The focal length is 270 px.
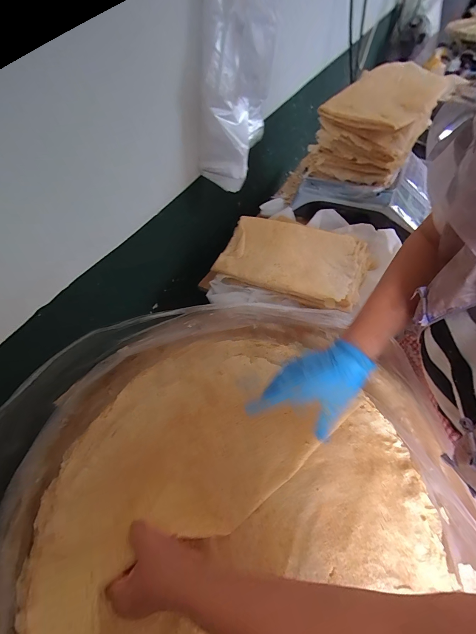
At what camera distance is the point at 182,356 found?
1.765ft

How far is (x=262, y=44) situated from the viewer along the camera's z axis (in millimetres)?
486

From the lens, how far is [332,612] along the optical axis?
21.5cm

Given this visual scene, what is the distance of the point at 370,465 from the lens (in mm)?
428

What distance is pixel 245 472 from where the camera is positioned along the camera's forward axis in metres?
0.438

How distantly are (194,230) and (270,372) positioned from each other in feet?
1.393

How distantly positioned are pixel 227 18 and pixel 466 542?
2.768ft

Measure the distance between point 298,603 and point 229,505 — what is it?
20.1 cm

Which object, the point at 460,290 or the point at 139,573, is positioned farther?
the point at 139,573

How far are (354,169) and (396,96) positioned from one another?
17.5 centimetres

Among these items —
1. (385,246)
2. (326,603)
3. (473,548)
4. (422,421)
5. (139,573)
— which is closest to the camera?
(326,603)

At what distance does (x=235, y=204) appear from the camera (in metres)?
0.855

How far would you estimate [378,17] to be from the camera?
1386 mm

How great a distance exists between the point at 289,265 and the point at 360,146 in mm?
300

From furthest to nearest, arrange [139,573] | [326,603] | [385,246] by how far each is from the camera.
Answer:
[385,246] > [139,573] > [326,603]

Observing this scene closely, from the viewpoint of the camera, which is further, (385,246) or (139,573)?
(385,246)

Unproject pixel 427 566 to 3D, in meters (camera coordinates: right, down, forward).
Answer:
(0.243, 0.322, 0.348)

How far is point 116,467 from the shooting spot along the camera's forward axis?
43.1cm

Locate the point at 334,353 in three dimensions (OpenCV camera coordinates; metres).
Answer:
(0.131, 0.050, 0.369)

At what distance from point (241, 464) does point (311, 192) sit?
668mm

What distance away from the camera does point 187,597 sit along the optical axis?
10.14 inches

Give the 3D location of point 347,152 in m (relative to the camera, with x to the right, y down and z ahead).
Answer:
(0.245, -0.369, 0.608)

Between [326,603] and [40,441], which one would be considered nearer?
[326,603]
